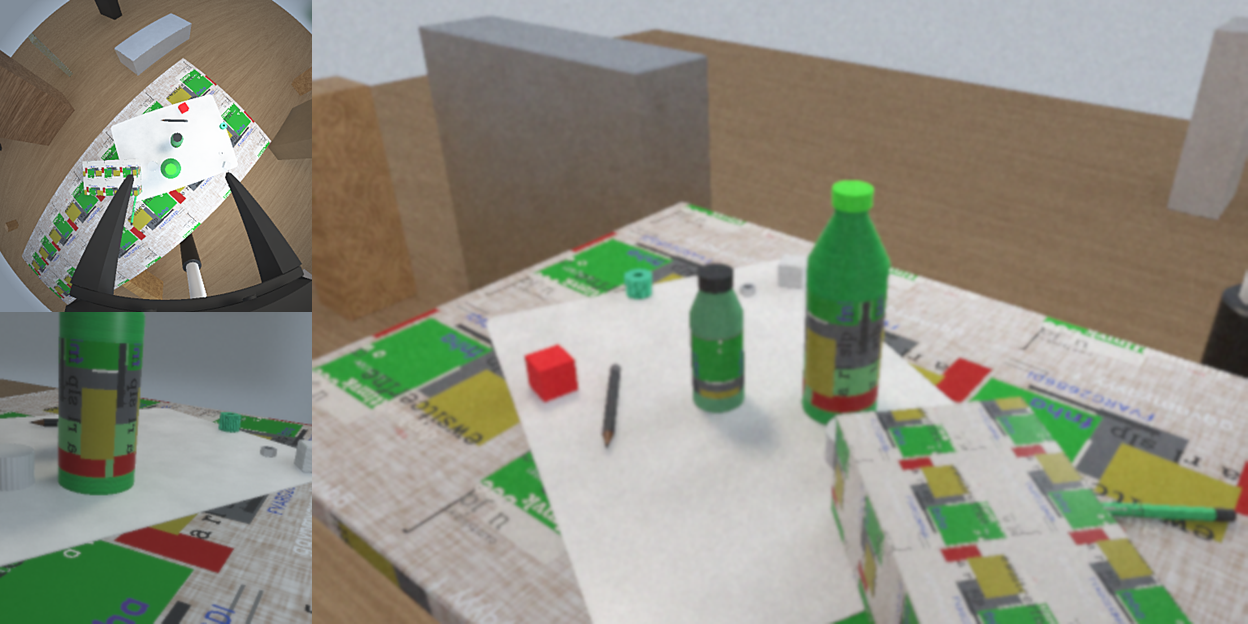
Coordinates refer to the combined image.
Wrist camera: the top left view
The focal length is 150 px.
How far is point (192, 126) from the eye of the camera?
604mm

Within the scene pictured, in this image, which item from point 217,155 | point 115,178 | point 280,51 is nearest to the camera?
point 115,178

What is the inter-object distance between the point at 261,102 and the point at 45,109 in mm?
2313

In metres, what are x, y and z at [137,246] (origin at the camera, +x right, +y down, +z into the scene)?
(-0.093, 0.411, 0.602)

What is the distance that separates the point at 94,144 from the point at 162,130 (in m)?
0.312

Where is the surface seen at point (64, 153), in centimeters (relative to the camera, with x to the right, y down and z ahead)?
(-107.6, -3.3, 155.4)

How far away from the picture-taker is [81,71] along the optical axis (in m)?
1.601

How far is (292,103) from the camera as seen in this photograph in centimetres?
130.9

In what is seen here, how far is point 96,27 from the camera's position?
1648 mm

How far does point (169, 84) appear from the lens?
0.625m

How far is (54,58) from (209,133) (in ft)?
6.004

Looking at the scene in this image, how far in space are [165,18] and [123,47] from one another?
652 mm

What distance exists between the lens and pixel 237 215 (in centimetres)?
133.2

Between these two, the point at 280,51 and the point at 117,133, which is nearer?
the point at 117,133

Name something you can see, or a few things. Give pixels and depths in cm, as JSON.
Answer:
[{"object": "bottle", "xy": [170, 168], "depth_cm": 40.9}, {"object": "box", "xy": [110, 176], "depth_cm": 54.1}, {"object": "pencil", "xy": [175, 120], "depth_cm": 60.2}, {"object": "cube", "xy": [226, 165], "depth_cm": 55.5}, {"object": "gear", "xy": [222, 126], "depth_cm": 56.9}]

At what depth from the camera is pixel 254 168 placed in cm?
133.9

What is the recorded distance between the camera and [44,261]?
2.149 ft

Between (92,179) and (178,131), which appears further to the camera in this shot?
(178,131)
